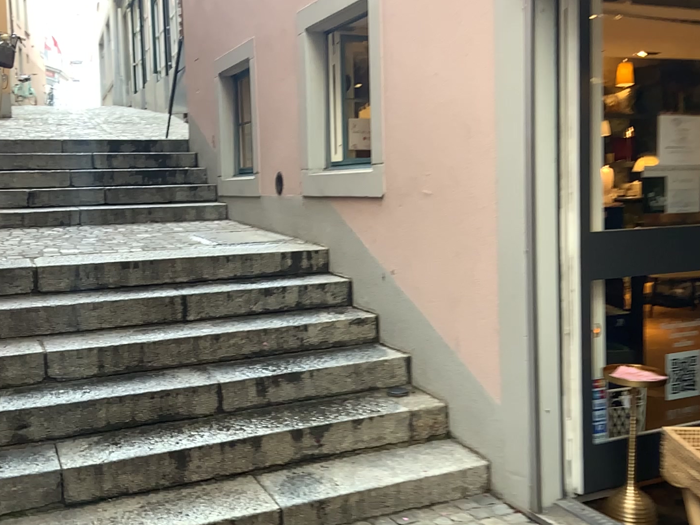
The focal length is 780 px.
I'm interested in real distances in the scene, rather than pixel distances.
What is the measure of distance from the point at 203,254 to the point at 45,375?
1.36 m

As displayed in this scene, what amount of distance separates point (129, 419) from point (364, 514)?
110cm

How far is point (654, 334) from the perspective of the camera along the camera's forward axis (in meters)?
3.47

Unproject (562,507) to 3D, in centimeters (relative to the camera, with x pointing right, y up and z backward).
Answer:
(86, -99, -324)

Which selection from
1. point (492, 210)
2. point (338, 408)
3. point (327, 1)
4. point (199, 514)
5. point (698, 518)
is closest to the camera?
point (698, 518)

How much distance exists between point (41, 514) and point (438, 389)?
1876 millimetres

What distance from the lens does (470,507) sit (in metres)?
3.33

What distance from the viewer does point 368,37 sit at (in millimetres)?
4394

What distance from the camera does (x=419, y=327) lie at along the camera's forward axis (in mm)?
3981

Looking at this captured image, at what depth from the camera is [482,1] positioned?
10.9 ft

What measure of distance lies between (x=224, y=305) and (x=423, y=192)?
1359mm

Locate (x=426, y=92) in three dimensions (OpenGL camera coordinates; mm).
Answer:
(373, 824, -3771)

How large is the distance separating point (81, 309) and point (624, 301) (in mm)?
2691

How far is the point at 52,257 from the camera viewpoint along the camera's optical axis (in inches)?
172

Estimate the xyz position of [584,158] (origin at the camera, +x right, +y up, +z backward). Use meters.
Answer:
(0.97, 0.43, -3.26)

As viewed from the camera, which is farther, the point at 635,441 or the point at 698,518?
the point at 635,441

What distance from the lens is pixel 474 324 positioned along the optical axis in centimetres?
350

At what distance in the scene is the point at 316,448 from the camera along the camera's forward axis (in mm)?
3490

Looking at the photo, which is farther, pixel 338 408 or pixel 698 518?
pixel 338 408

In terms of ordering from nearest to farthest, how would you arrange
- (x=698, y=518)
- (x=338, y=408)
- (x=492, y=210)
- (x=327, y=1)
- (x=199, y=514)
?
(x=698, y=518) < (x=199, y=514) < (x=492, y=210) < (x=338, y=408) < (x=327, y=1)

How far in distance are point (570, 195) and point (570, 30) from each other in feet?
2.20

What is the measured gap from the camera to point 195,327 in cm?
410

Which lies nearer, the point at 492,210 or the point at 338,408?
the point at 492,210
